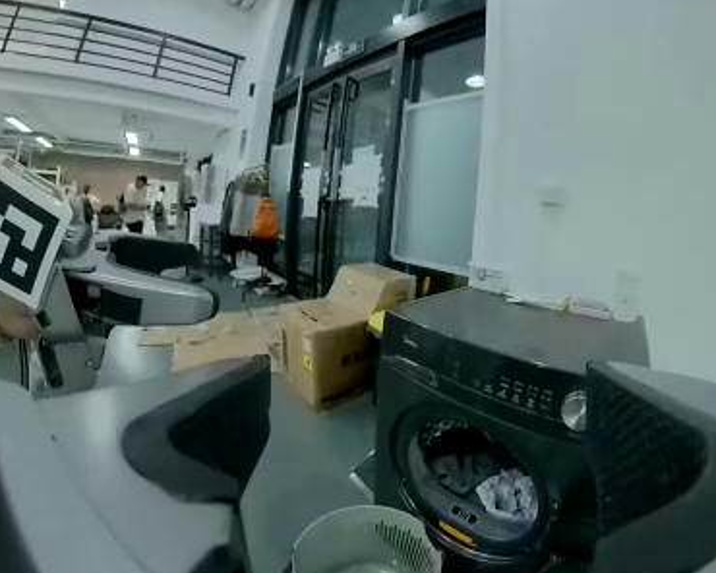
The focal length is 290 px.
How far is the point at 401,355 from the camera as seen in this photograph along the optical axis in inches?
28.10

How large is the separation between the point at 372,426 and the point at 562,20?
7.376 feet

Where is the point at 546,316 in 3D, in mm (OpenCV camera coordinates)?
(491, 99, 680)

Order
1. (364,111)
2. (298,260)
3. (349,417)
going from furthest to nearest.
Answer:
(298,260) > (364,111) > (349,417)

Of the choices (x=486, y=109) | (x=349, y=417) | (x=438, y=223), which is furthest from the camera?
(x=438, y=223)

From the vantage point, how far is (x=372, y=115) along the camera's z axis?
229.3 cm

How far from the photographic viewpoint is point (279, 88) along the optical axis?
357.3cm

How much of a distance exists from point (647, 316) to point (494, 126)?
1.101 meters

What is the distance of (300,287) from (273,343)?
125.2 centimetres

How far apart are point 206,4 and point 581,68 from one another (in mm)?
5801

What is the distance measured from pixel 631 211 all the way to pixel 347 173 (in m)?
2.315

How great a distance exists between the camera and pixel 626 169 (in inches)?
30.05

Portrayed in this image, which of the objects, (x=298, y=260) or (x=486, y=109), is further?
(x=298, y=260)

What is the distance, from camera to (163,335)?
227.9cm

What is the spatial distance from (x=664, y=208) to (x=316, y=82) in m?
3.408

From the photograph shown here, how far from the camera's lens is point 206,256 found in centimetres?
436.6

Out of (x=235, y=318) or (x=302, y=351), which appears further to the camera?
(x=235, y=318)

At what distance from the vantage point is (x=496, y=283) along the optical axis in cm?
91.6

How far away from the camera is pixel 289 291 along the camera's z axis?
363.1 centimetres

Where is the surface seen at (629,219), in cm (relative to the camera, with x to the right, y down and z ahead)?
(103.1, -21.4, 79.5)

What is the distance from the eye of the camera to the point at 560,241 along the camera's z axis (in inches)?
40.78

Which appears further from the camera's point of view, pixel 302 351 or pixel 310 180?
pixel 310 180

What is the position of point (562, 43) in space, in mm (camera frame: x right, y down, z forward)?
(883, -1077, 807)
